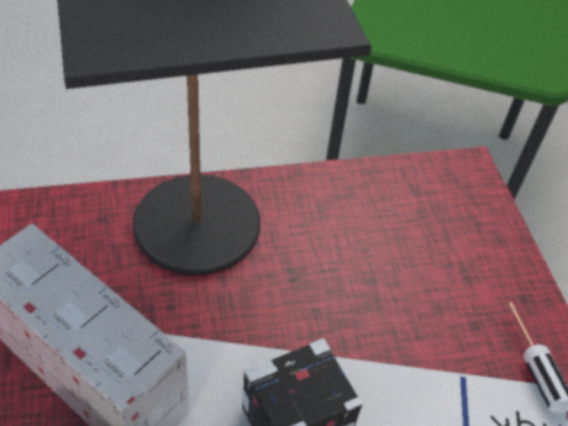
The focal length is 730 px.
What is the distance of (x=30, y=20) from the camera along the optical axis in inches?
82.96

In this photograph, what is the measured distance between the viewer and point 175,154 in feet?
5.89

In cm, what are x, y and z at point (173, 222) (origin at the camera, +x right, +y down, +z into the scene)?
(-10.3, 0.9, 67.4)

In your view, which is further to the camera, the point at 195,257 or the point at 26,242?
the point at 195,257

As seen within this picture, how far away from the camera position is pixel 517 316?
0.63 m

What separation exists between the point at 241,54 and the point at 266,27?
2.9cm

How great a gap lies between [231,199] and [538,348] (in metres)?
0.30

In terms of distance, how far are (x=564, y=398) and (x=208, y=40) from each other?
1.279 ft

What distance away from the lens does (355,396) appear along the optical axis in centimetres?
51.6

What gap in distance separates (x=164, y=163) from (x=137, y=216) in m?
1.12

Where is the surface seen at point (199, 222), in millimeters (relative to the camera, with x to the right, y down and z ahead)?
(-79, 9, 677)

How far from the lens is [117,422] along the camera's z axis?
1.585 ft

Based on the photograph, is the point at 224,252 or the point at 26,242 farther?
the point at 224,252

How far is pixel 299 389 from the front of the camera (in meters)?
0.52

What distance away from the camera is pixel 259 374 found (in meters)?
0.52

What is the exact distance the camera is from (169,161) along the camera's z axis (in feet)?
5.84
